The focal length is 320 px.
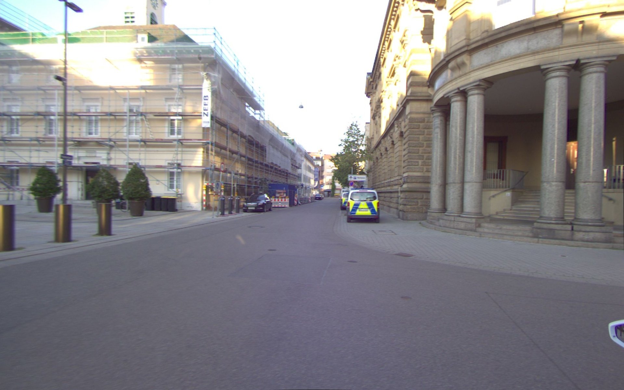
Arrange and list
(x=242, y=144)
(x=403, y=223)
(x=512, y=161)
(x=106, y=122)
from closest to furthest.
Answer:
(x=403, y=223), (x=512, y=161), (x=106, y=122), (x=242, y=144)

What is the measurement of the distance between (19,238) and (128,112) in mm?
19379

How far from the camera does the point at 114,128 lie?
26146mm

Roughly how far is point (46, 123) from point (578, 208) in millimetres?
35827

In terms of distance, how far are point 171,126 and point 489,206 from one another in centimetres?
2361

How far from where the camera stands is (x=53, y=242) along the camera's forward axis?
821cm

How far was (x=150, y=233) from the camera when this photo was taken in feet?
35.5

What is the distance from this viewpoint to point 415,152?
19911mm

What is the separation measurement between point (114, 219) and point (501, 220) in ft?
57.9

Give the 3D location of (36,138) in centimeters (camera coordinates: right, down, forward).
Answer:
(-2249, -455, 2586)

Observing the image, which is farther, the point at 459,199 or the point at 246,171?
the point at 246,171

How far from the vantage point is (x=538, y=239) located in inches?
427

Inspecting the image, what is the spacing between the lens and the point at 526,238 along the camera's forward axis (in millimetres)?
11049

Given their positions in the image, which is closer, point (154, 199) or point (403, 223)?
point (403, 223)

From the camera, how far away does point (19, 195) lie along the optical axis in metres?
27.1

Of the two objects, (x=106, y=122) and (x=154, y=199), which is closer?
(x=154, y=199)

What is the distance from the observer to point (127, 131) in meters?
26.3

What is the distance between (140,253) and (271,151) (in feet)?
132

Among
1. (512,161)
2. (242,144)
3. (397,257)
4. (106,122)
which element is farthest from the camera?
(242,144)

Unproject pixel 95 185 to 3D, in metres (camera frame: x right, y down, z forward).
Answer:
(-13.07, -0.66, 19.12)

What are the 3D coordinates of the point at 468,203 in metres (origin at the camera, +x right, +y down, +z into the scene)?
(6.33, 0.26, 13.11)

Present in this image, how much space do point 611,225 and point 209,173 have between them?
25965 mm

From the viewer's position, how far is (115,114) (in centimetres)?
2605
